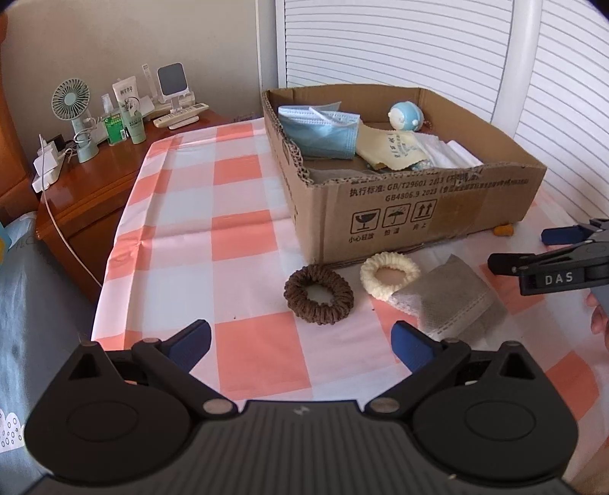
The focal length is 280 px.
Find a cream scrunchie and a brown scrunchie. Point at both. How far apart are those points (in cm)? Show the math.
Cream scrunchie: pixel (375, 288), depth ≈ 19.1 cm
Brown scrunchie: pixel (311, 312), depth ≈ 17.8 cm
Offset across the image ≈ 4.6 cm
Depth offset = 19.1 − 17.8 = 1.3 cm
Straight-line distance = √(offset across the image² + depth offset²) = √(4.6² + 1.3²) = 4.8 cm
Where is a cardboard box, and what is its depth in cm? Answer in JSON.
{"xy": [345, 221], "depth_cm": 18.0}
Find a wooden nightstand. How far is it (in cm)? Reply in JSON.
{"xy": [87, 198], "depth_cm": 40.3}
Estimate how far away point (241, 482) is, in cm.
3.7
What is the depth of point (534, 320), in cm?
17.2
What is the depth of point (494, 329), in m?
0.170
